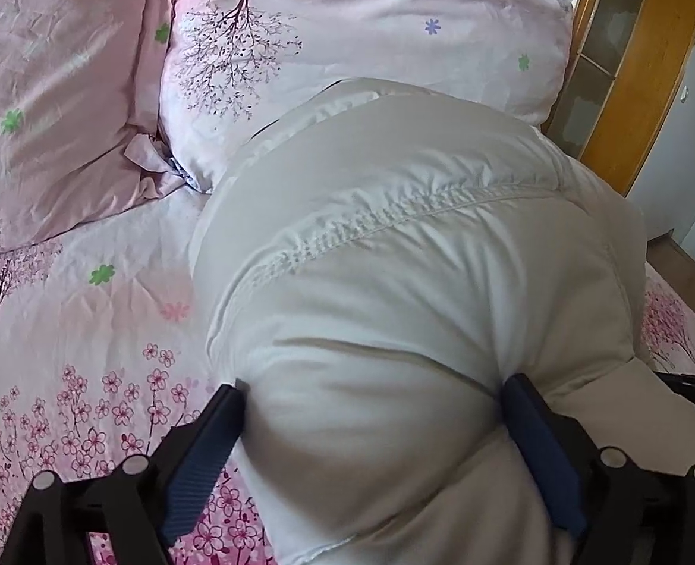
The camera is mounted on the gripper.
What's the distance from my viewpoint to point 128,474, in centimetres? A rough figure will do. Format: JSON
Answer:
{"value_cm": 6}
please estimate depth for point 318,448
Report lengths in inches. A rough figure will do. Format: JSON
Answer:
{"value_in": 4}
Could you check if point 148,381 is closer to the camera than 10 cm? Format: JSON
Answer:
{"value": false}
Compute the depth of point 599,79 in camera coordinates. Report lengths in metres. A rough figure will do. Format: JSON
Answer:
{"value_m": 1.13}
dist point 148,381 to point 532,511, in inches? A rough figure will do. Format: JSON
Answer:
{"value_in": 8}
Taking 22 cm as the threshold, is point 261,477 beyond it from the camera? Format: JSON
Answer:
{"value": false}
